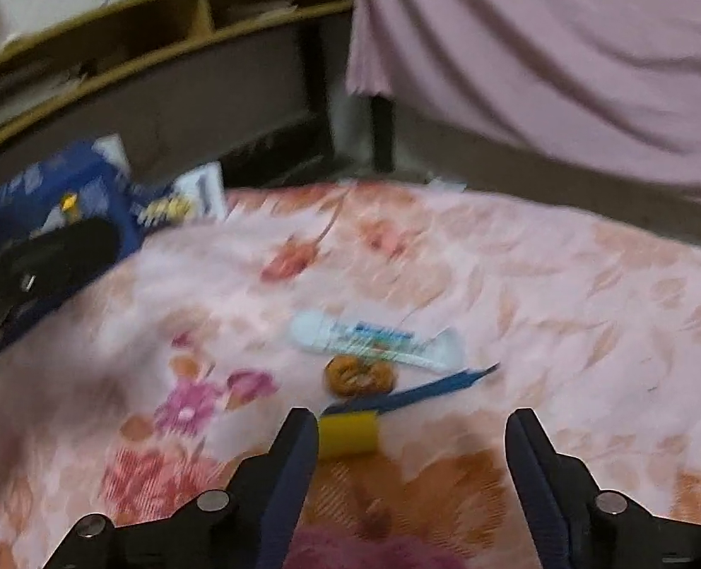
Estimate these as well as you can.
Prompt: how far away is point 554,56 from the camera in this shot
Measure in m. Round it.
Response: approximately 0.75 metres

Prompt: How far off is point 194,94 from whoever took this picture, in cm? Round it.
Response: approximately 113 centimetres

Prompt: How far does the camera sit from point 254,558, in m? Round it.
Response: approximately 0.06 metres

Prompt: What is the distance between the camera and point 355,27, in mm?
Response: approximately 999 millimetres

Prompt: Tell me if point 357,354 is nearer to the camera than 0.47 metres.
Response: yes

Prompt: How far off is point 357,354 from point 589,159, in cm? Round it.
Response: approximately 87 centimetres

